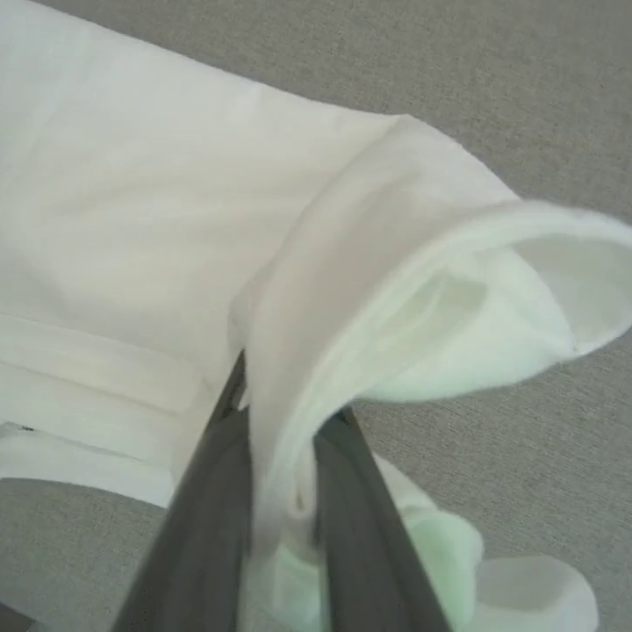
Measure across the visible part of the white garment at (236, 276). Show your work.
Real size ≈ 20.2 cm
Opposite edges: (132, 496), (319, 104)
Apparent size = sqrt((319 - 132)^2 + (496 - 104)^2) = 434 px
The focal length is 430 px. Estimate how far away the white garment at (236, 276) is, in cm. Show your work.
Depth = focal length * real size / apparent size = 430 * 20.2 / 434 = 20.0 cm
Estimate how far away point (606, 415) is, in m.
0.19
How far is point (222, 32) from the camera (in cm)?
20.6
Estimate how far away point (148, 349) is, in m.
0.19
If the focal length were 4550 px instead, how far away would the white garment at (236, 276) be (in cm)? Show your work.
Depth = focal length * real size / apparent size = 4550 * 20.2 / 434 = 211.8 cm
